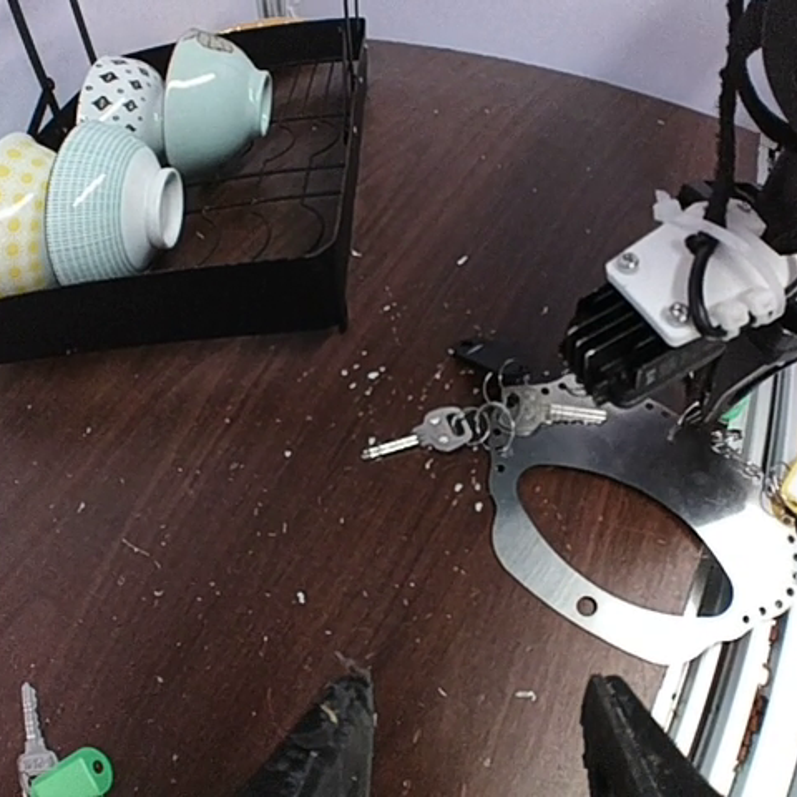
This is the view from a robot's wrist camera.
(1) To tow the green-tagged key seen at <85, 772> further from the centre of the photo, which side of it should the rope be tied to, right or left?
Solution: left
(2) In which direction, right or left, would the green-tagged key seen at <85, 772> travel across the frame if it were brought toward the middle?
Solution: right
